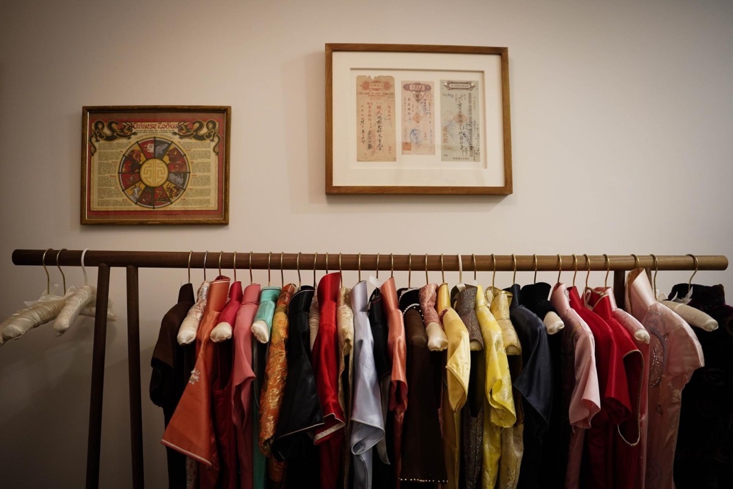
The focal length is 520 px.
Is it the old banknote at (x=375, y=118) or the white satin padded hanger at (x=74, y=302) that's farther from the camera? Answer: old banknote
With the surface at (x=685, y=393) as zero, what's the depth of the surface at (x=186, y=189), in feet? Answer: 1.4
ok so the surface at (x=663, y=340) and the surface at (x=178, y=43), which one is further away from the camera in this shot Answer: surface at (x=178, y=43)
